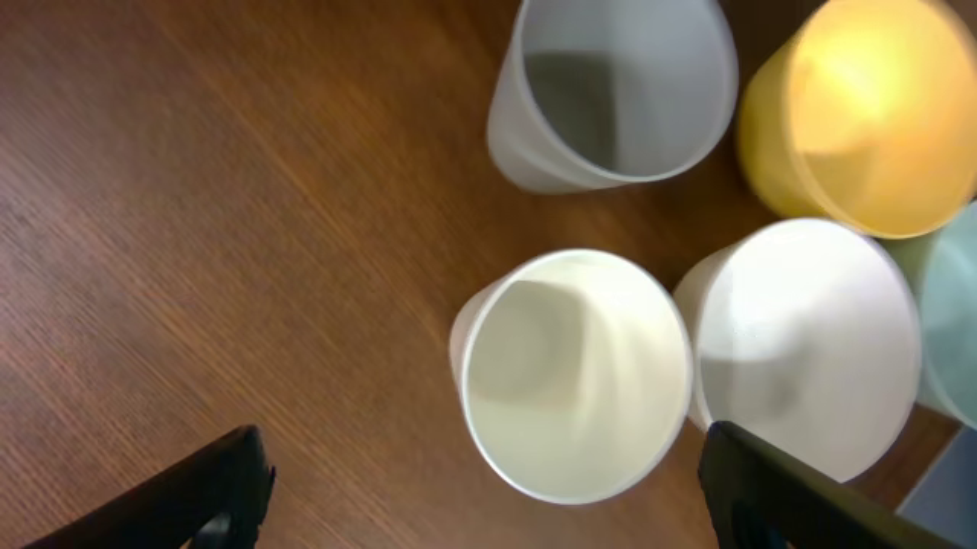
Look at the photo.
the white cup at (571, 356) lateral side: Right
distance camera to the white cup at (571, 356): 22 cm
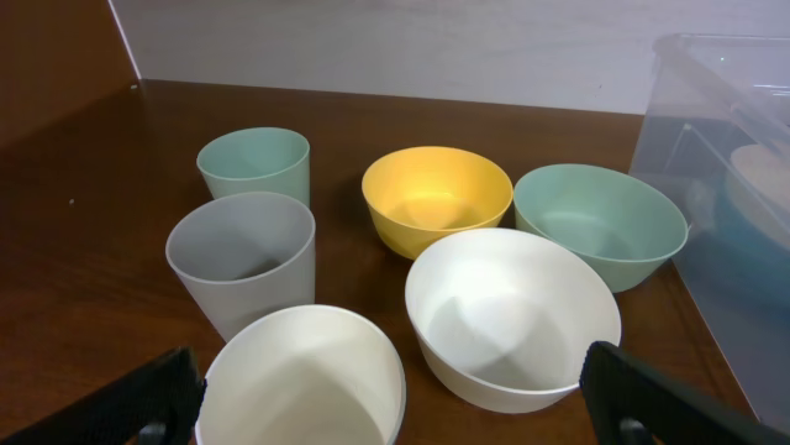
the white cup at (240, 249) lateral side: Left
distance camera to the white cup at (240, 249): 26 cm
